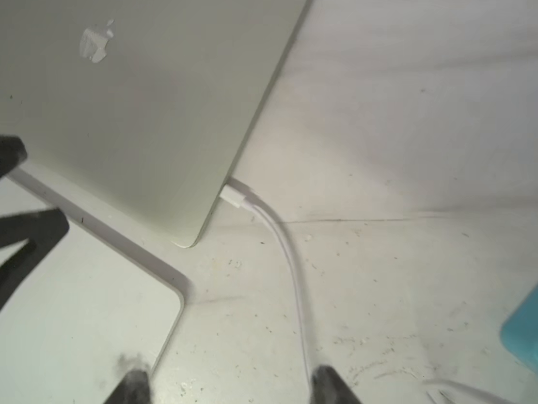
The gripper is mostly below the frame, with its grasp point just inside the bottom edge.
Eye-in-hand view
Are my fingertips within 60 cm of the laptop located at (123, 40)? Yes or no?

yes

